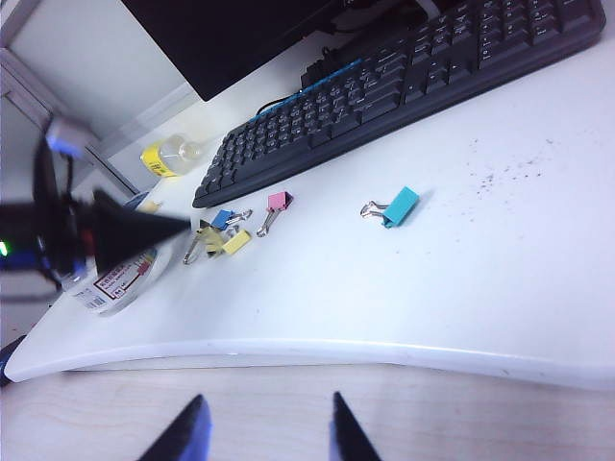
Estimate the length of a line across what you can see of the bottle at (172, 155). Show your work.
True span ~ 6.3 cm
Edge pixels: (166, 140), (181, 175)
Apparent span = sqrt((181 - 166)**2 + (175 - 140)**2) = 38 px
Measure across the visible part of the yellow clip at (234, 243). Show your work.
True span ~ 2.7 cm
Edge pixels: (226, 251), (248, 232)
Apparent span = sqrt((248 - 226)**2 + (251 - 232)**2) = 29 px
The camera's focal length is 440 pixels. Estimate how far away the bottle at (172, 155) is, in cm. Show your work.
Depth = focal length * true span / apparent span = 440 * 6.3 / 38 = 72.9 cm
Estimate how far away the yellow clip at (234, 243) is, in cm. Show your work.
Depth = focal length * true span / apparent span = 440 * 2.7 / 29 = 41.0 cm
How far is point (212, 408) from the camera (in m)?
0.359
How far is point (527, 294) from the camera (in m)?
0.194
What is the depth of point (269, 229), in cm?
39.7
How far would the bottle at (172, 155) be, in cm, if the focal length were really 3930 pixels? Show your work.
Depth = focal length * true span / apparent span = 3930 * 6.3 / 38 = 651.6 cm
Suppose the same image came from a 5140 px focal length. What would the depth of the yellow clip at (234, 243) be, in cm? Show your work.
Depth = focal length * true span / apparent span = 5140 * 2.7 / 29 = 478.6 cm
